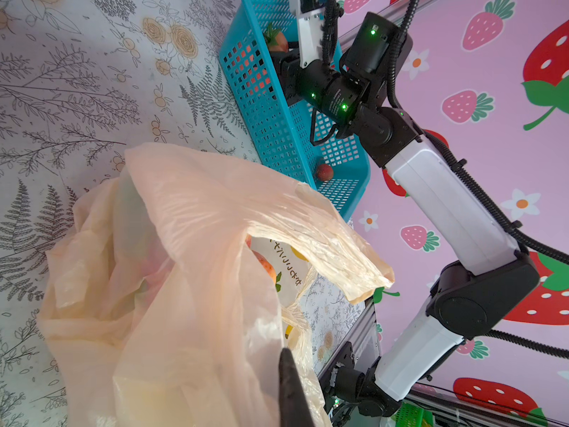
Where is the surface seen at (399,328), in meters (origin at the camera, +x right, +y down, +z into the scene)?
(0.370, 0.348, 0.759)

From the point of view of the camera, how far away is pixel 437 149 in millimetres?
324

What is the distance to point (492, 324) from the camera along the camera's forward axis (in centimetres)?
30.6

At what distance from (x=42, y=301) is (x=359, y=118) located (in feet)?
1.281

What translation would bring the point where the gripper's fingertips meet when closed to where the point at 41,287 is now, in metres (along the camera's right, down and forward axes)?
(-0.208, 0.004, 0.106)

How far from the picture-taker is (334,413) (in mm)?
532

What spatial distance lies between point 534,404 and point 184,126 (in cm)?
97.4

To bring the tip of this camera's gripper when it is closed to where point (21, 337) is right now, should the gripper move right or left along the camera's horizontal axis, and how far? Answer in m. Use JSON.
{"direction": "left", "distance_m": 0.213}

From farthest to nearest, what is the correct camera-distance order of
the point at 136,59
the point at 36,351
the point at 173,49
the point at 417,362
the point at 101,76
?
the point at 417,362
the point at 173,49
the point at 136,59
the point at 101,76
the point at 36,351

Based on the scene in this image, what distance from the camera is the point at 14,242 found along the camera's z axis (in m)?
0.190

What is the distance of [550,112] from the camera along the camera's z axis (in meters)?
0.502

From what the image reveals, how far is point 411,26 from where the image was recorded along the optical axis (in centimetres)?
62.2

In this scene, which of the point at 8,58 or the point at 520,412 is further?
the point at 520,412

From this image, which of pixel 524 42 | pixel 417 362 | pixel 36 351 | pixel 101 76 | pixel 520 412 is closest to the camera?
pixel 36 351

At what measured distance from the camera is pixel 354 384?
1.631 feet

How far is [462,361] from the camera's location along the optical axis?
67.0 centimetres

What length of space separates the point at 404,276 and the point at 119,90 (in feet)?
2.546

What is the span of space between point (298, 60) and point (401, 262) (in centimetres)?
60.0

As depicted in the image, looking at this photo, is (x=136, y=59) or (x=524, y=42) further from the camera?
(x=524, y=42)

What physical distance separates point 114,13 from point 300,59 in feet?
0.777

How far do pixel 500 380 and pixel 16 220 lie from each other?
991mm

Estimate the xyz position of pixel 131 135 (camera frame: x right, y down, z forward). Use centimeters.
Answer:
(-17.3, -8.1, 26.9)

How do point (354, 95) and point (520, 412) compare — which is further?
point (520, 412)

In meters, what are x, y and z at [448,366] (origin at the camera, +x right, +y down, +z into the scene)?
(0.485, 0.423, 0.695)

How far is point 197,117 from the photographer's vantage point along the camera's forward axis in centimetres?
33.8

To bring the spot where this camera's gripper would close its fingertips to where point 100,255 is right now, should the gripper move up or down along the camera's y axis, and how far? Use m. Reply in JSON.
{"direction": "up", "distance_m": 0.020}

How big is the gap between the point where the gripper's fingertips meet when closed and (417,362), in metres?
0.420
